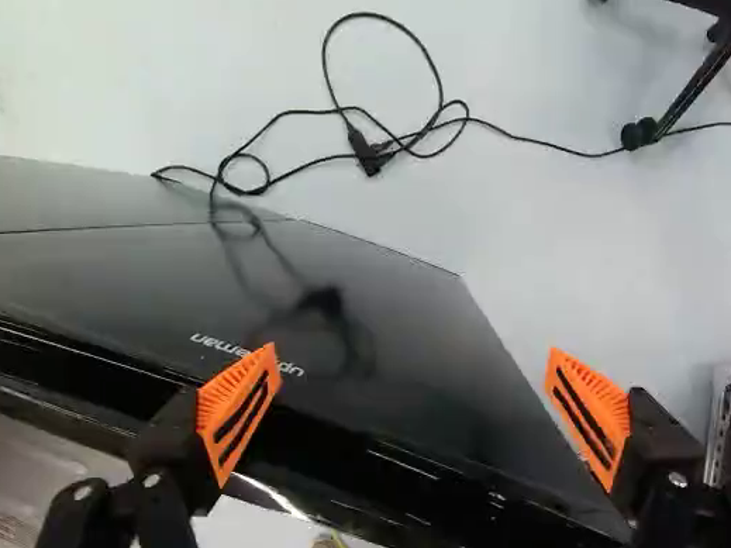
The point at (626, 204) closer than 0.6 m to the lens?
no
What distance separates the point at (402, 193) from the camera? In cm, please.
91.9 cm
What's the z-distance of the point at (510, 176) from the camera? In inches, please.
34.1 in
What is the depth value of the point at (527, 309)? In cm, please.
90.5 cm
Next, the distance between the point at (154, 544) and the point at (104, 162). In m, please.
1.197 m
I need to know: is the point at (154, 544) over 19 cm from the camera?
no
